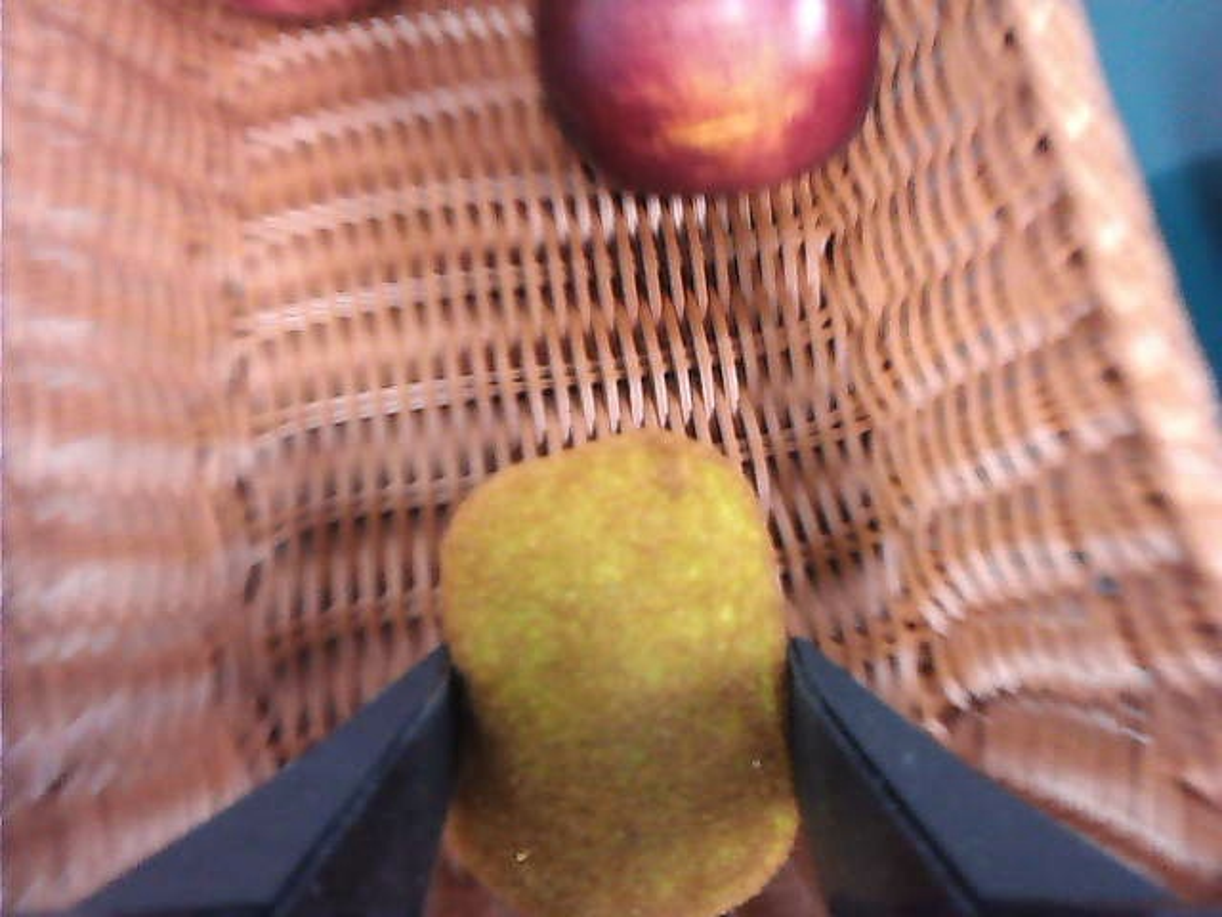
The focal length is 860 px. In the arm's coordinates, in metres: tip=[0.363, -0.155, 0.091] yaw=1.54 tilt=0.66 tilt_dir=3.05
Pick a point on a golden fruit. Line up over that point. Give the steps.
Golden fruit: at (621, 688)
Going straight down, the gripper lands at: (632, 668)
Offset right in the picture ≈ -0.003 m
Offset up in the picture ≈ -0.003 m
Picture right, in the arm's axes = (cos(yaw), sin(yaw)) = (cos(1.54), sin(1.54)) = (0.031, 1.000)
Picture up, in the arm's axes = (-sin(yaw), cos(yaw)) = (-1.000, 0.031)
Move = offset right × picture right + offset up × picture up = -0.003 × (0.031, 1.000) + (-0.003) × (-1.000, 0.031) = (0.003, -0.003) m
Target = tip + move = (0.363, -0.155) + (0.003, -0.003) = (0.366, -0.158) m
Length of the move = √(0.003² + (-0.003)²) = 0.004 m
Lined up before the move (within 0.02 m)? 0.004 < 0.02, so yes
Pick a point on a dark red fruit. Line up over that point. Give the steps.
Dark red fruit: at (709, 77)
Going straight down, the gripper lands at: (632, 668)
Offset right in the picture ≈ 0.014 m
Offset up in the picture ≈ 0.099 m
Picture right, in the arm's axes = (cos(yaw), sin(yaw)) = (cos(1.54), sin(1.54)) = (0.031, 1.000)
Picture up, in the arm's axes = (-sin(yaw), cos(yaw)) = (-1.000, 0.031)
Move = offset right × picture right + offset up × picture up = 0.014 × (0.031, 1.000) + 0.099 × (-1.000, 0.031) = (-0.099, 0.017) m
Target = tip + move = (0.363, -0.155) + (-0.099, 0.017) = (0.264, -0.138) m
Length of the move = √((-0.099)² + 0.017²) = 0.100 m
Lined up before the move (within 0.02 m)? 0.100 ≥ 0.02, so no
